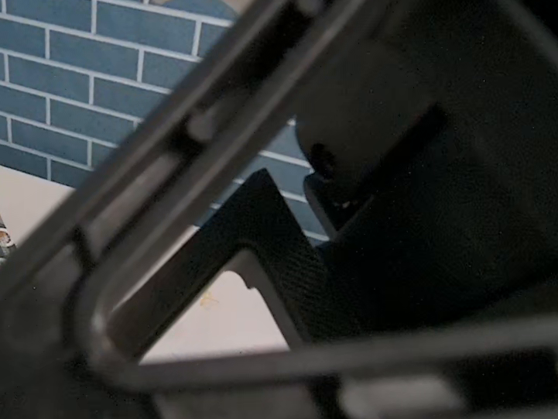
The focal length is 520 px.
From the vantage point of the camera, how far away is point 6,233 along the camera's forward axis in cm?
48.0

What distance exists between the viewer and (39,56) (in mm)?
592

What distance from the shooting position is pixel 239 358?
0.048 meters

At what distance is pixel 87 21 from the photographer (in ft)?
1.855

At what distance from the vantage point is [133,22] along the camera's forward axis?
0.560 meters
